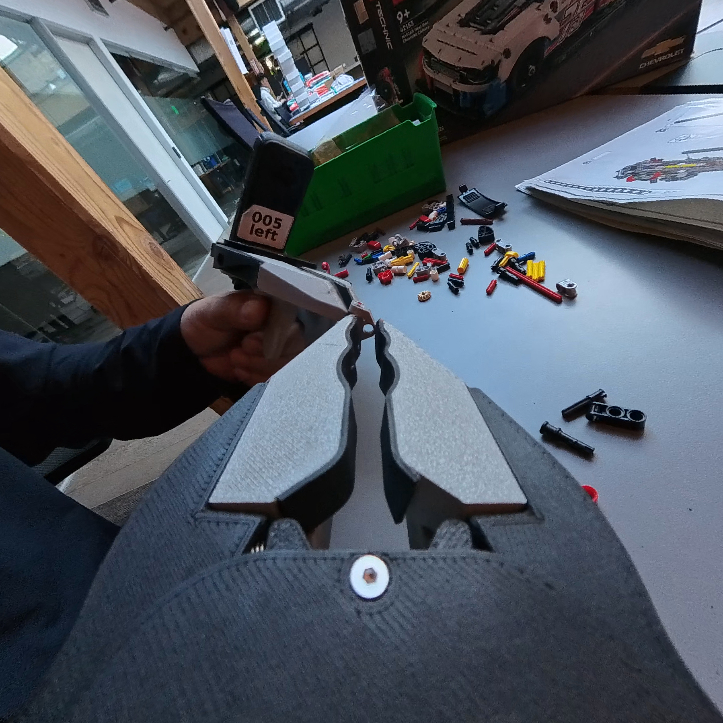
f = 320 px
Question: What is the Euclidean distance between the green bin at x=370, y=177 and the spot at x=686, y=487? Report lengths in inches.
Answer: Close to 17.8 inches.

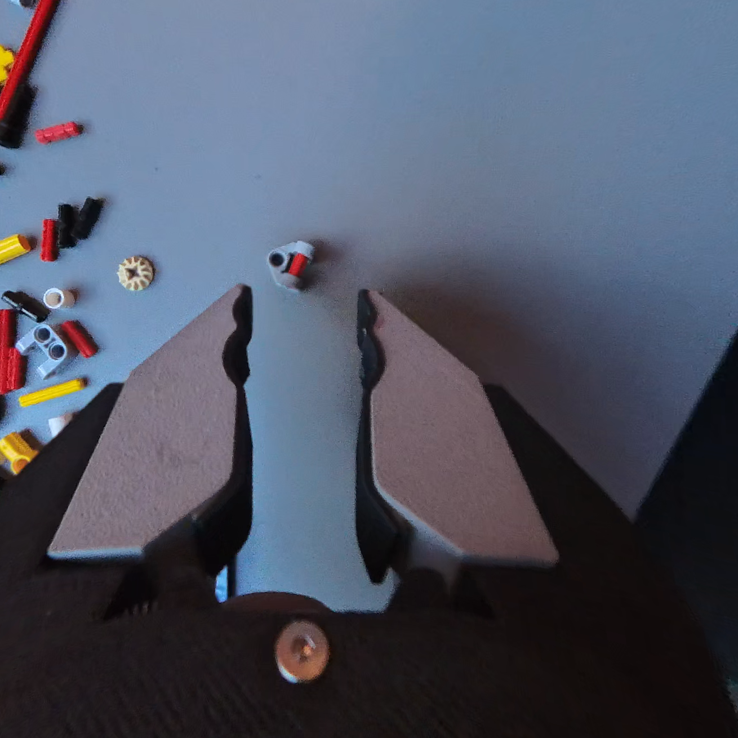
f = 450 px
Question: What is the Euclidean distance between the spot at x=209, y=419 and the grey table at x=410, y=57? Report lengths in inches.
Answer: Close to 6.3 inches.

